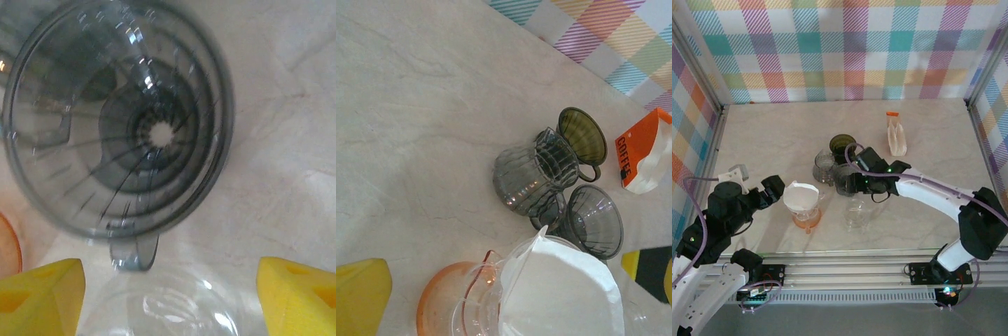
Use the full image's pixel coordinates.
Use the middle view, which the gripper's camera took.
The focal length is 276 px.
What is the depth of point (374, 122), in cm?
33.7
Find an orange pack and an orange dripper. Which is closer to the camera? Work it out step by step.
Orange pack: at (634, 157), depth: about 57.2 cm
Orange dripper: at (456, 308), depth: about 30.6 cm
Depths: 30.6 < 57.2
Answer: orange dripper
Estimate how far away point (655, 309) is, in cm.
50.0
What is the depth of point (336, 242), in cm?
26.7
